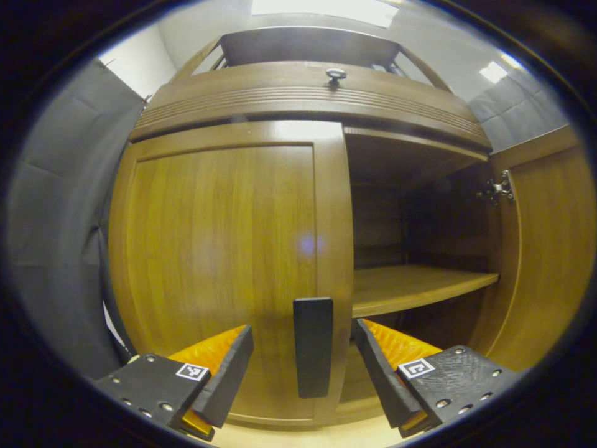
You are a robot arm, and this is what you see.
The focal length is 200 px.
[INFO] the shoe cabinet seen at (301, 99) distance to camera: 19.5cm
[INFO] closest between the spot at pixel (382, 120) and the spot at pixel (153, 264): The spot at pixel (153, 264)
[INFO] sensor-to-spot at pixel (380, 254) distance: 53.6cm
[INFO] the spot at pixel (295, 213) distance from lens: 18.2cm
